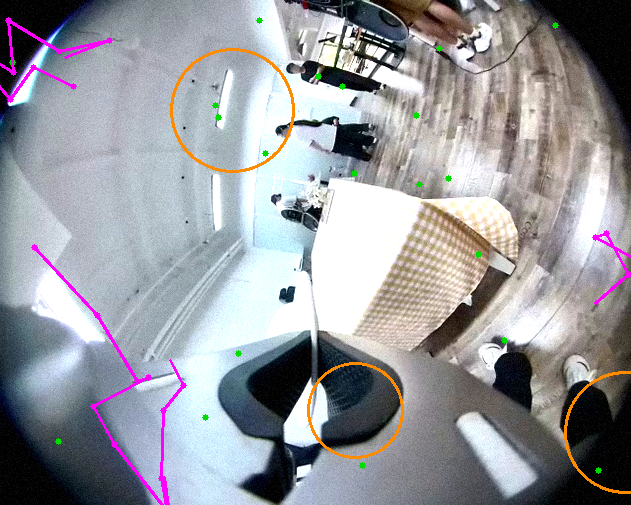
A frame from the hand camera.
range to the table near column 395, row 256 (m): 0.25
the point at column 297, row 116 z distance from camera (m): 2.82
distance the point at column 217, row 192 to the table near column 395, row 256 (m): 3.50
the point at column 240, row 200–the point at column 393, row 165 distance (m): 3.82
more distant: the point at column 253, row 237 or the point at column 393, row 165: point at column 253, row 237
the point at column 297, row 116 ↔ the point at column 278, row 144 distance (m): 0.83
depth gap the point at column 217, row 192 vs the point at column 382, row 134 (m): 0.91
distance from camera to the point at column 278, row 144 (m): 3.13
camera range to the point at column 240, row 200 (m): 3.78
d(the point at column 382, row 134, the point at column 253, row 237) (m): 4.10
